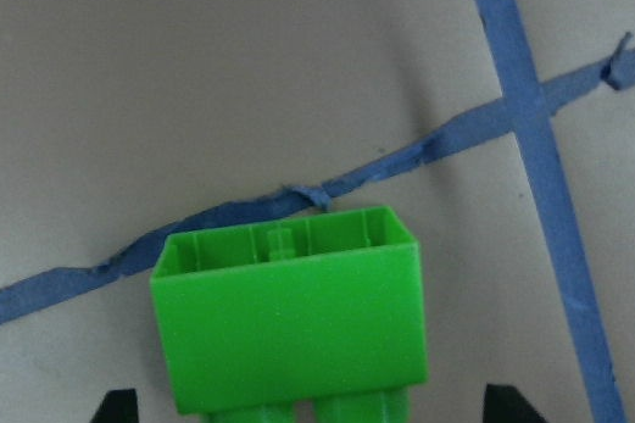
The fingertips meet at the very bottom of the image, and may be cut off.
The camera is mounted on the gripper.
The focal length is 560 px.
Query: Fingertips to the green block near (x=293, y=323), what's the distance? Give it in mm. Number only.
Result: 39
